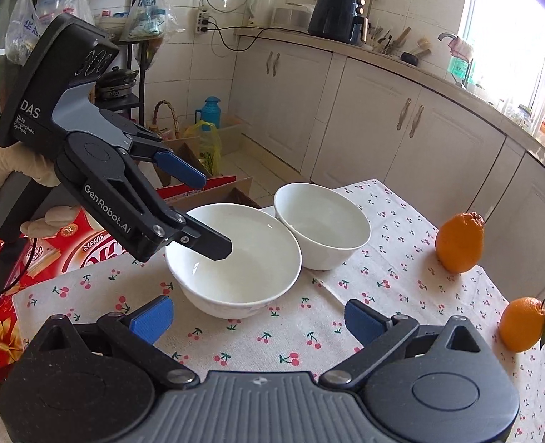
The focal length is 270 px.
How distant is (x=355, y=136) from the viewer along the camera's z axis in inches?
44.17

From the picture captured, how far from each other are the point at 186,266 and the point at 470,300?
1.255ft

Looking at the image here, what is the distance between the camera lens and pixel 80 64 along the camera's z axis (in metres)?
0.099

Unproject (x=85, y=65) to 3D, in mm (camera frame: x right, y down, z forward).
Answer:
(-109, -96, 109)

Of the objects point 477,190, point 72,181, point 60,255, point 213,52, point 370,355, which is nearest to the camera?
point 370,355

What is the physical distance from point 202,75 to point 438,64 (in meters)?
1.418

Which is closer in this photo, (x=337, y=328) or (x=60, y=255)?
(x=337, y=328)

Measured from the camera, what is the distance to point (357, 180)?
1.185 m

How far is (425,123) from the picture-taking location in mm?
850

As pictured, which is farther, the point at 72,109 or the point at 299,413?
the point at 72,109

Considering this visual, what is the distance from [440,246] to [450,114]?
0.724 meters

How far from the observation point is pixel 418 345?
0.251 ft

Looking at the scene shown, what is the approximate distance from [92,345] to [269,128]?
5.227 feet

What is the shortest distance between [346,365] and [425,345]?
39mm

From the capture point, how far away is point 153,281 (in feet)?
0.747

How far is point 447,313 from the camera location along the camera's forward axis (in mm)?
273

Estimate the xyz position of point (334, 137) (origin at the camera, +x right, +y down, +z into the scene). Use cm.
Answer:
(29.8, -40.5, 120.8)

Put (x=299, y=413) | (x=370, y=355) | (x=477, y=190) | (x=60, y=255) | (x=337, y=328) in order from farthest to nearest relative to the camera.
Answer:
(x=477, y=190) → (x=60, y=255) → (x=337, y=328) → (x=370, y=355) → (x=299, y=413)

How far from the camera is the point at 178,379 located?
0.167ft

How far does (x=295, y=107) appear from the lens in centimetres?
133.8

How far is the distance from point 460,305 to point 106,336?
392 millimetres

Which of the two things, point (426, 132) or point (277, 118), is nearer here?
point (426, 132)

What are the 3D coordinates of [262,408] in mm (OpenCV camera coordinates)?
(-2, 36, 43)
